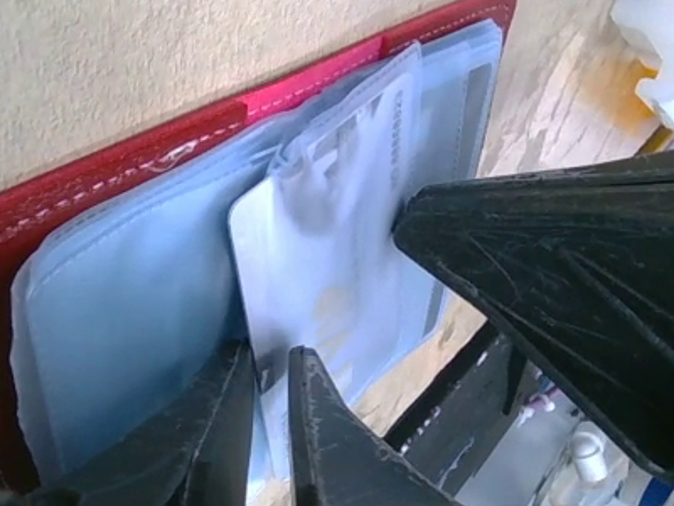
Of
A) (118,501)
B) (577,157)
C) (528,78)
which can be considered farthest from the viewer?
(577,157)

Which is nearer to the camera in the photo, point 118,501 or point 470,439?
point 118,501

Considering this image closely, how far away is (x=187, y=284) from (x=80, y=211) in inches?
1.04

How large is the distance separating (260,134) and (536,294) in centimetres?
7.4

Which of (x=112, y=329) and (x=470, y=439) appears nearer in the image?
(x=112, y=329)

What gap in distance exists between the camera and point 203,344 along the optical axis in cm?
13.1

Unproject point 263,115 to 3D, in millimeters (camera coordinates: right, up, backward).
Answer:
(-13, 24, -125)

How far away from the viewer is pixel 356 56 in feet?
0.465

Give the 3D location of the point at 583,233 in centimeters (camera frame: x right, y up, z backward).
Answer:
(5.0, 0.4, -14.9)

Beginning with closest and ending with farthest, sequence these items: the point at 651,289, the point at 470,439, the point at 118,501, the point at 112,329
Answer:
the point at 118,501
the point at 112,329
the point at 651,289
the point at 470,439

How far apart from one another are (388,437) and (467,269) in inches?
5.75

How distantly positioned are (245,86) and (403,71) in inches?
1.63

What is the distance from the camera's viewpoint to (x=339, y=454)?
0.294 ft

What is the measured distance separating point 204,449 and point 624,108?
1.196 feet

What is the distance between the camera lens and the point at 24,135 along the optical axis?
8.9cm

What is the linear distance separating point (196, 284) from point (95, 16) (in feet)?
0.158

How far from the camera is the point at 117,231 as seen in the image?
102 mm

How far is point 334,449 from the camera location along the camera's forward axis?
0.299 ft

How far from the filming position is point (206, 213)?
117 millimetres

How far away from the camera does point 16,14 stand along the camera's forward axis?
0.081 m

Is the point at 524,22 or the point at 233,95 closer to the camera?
the point at 233,95

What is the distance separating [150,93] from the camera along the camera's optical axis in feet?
0.341

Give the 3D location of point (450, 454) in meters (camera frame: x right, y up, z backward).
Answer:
(0.056, -0.101, -0.366)
